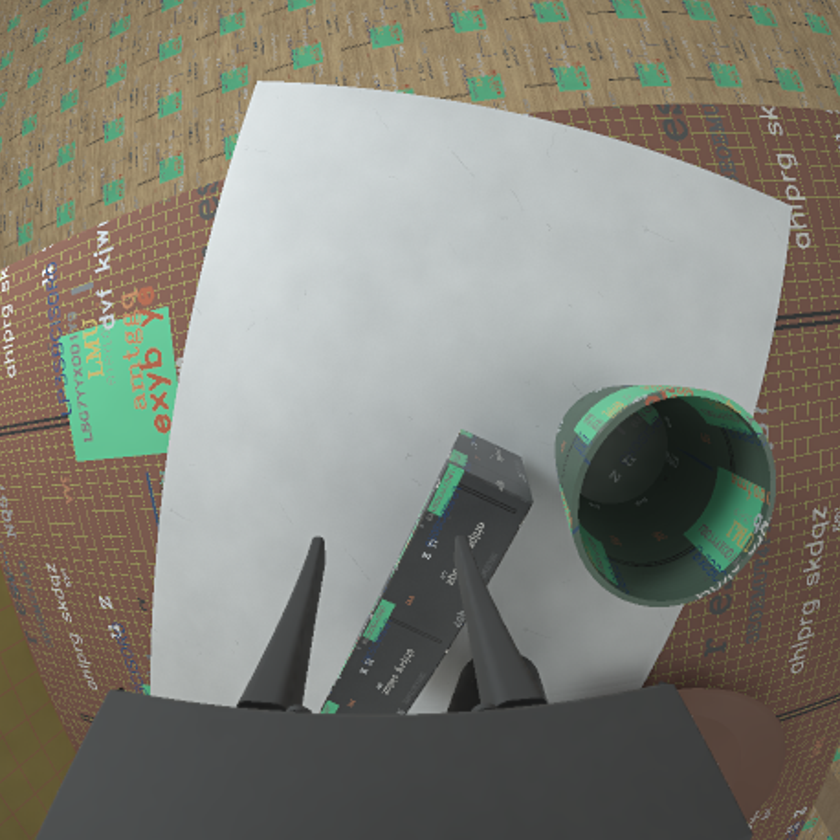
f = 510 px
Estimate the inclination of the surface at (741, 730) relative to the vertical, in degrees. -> 68
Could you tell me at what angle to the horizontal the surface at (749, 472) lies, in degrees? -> 88
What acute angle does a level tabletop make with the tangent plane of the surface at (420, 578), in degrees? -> 0
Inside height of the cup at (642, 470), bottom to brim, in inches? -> 4
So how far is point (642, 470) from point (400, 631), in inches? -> 6
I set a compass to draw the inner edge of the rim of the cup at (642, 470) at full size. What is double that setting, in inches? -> 3
